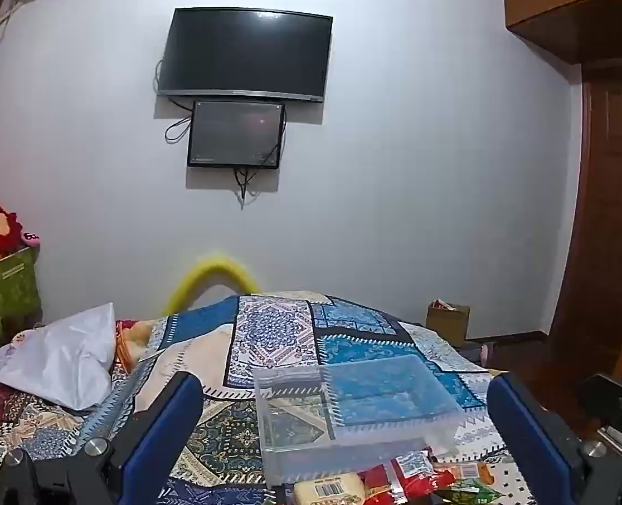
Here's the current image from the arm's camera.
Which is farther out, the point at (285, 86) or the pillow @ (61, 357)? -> The point at (285, 86).
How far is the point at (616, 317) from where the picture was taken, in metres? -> Approx. 1.363 metres.
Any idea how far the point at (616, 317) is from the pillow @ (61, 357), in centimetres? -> Approx. 252.4 centimetres.
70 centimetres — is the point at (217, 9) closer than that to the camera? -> No.
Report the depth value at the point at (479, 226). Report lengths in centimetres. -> Approx. 172.6 centimetres.
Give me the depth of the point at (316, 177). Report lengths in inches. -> Approx. 60.1 inches.
